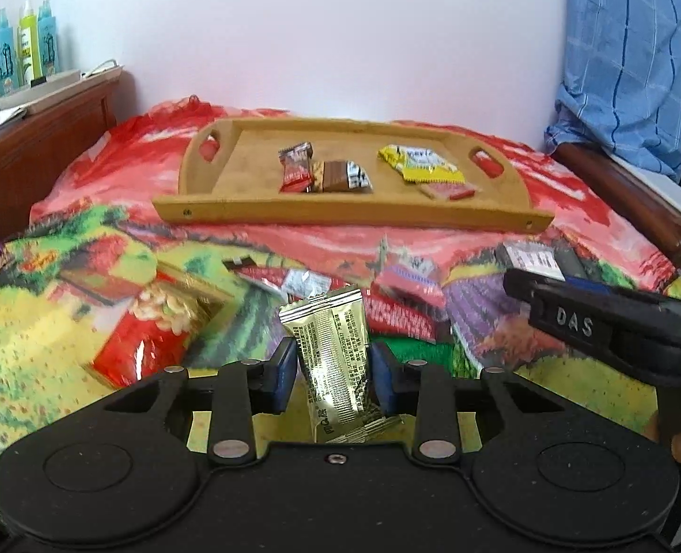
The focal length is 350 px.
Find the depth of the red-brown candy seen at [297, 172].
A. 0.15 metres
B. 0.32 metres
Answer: B. 0.32 metres
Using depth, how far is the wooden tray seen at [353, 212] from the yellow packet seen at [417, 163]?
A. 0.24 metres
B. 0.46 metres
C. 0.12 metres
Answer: C. 0.12 metres
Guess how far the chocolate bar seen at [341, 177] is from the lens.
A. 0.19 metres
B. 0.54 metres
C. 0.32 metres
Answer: C. 0.32 metres
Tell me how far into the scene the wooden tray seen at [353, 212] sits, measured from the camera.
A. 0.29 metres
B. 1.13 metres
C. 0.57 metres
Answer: A. 0.29 metres
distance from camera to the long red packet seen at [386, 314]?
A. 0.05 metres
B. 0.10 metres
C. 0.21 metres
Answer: C. 0.21 metres
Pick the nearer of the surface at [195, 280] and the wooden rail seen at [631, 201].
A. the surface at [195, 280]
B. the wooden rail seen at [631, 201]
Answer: A. the surface at [195, 280]
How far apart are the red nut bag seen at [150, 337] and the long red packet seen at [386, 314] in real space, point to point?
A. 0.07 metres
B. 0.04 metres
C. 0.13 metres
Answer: C. 0.13 metres
